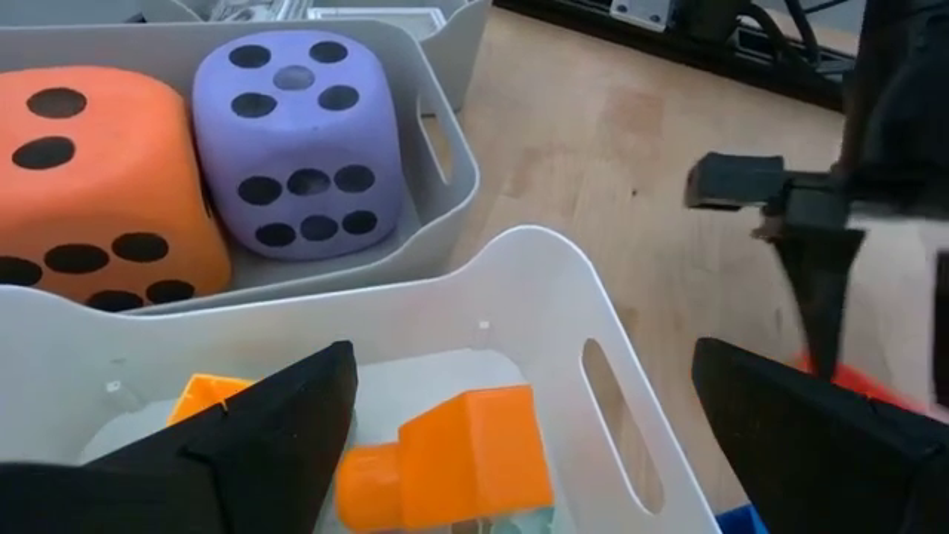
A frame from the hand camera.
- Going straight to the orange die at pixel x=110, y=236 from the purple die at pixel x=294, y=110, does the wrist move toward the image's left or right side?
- Left
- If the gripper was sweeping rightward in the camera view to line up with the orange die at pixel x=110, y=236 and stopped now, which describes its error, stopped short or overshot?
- Overshot
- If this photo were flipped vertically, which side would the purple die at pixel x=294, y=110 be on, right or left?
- Left
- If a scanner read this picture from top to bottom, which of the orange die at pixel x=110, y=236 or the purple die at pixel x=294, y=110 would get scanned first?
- The purple die
